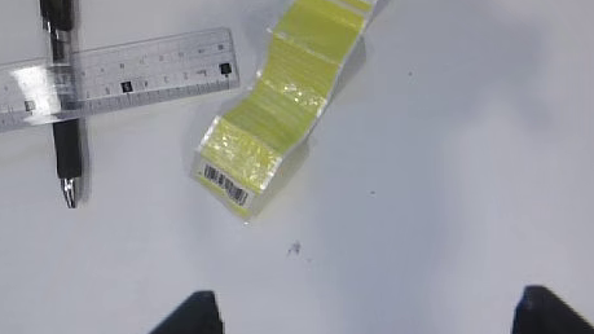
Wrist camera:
left or right of the gripper, the ruler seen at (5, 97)?
A. right
B. left
B
How far ahead of the fingertips is the ruler, measured along the gripper's pointing direction?
A. 9.0 inches
B. 14.9 inches
A
